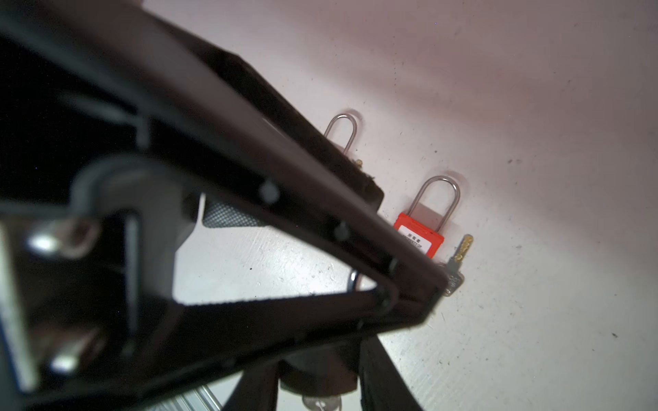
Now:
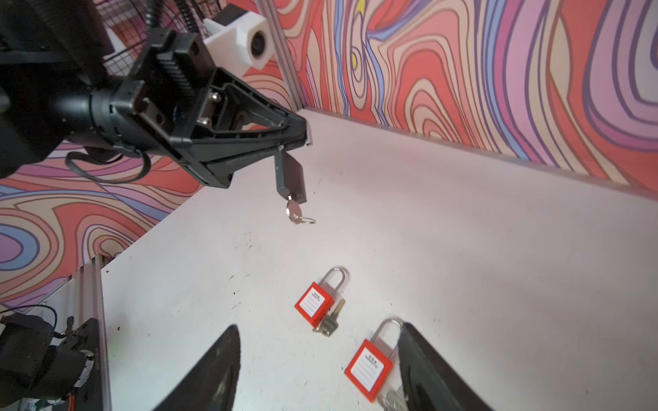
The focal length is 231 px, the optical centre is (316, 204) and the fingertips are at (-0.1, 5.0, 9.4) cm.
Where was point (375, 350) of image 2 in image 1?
[416, 225]
